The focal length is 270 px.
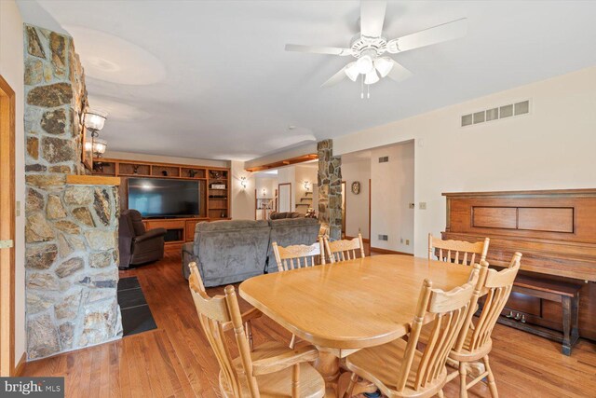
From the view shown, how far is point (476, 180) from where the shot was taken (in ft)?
11.3

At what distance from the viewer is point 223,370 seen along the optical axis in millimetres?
1100

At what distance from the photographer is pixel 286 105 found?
3676 millimetres

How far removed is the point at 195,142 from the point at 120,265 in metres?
2.79

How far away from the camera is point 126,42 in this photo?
222cm

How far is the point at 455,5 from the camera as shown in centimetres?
180

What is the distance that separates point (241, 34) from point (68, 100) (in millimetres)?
1504

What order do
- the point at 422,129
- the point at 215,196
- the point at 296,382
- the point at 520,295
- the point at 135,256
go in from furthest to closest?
the point at 215,196
the point at 135,256
the point at 422,129
the point at 520,295
the point at 296,382

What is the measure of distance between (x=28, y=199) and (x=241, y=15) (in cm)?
207

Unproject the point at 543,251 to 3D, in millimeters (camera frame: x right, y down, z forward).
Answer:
(2144, 456, 2373)

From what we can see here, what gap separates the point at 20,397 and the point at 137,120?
3823 millimetres

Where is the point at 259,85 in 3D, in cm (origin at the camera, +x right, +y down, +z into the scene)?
(-43, -127, 303)

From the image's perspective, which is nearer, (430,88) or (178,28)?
(178,28)

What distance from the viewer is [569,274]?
2.22 metres

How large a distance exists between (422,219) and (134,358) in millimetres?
3769

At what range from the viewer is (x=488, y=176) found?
3.35 meters

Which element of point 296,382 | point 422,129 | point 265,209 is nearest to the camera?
point 296,382

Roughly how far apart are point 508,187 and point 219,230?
143 inches

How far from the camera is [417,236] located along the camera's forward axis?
405cm

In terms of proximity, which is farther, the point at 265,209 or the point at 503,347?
the point at 265,209

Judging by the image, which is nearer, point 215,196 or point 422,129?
point 422,129

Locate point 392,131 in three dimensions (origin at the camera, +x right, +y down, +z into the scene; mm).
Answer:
(1543, -1095, 4434)

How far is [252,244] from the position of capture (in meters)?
4.00
